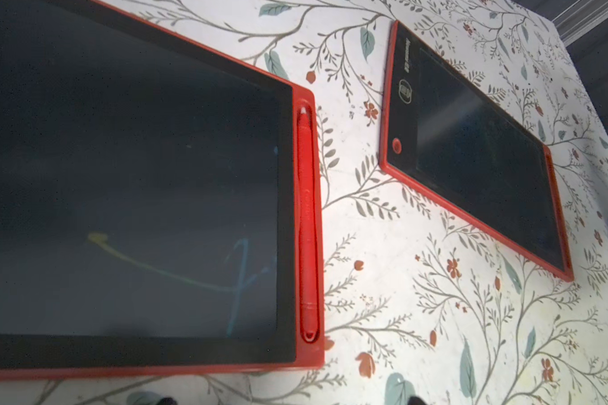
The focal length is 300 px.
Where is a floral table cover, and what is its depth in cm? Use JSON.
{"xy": [565, 374], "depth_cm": 22.6}
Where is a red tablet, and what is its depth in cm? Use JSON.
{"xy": [455, 147], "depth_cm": 23.4}
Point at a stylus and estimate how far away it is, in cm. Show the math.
Pixel: (303, 130)
Edge pixels: (305, 107), (309, 341)
Apparent size = √((309 − 305)² + (341 − 107)²) = 234 px
True size ≈ 12.0 cm
Depth = focal length × true size / apparent size = 300 × 12.0 / 234 = 15.4 cm
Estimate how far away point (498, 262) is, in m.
0.225
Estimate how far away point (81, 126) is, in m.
0.116
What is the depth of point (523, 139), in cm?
29.8
